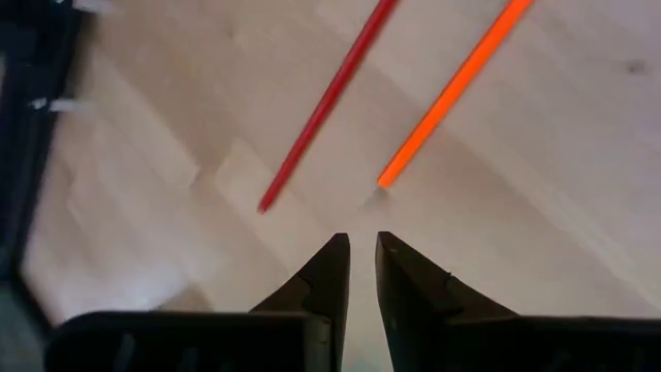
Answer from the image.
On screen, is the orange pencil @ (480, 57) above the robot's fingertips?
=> Yes.
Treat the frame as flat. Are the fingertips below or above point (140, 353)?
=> In the frame, the fingertips are above point (140, 353).
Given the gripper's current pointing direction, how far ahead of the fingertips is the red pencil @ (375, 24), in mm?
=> 104 mm ahead.
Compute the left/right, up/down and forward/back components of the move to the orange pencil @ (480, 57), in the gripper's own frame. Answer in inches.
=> The gripper should go 2.4 in right, 2.4 in up and 3.0 in forward.
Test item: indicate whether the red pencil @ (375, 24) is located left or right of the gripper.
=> Right, that's it.
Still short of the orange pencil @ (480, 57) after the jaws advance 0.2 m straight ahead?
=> no
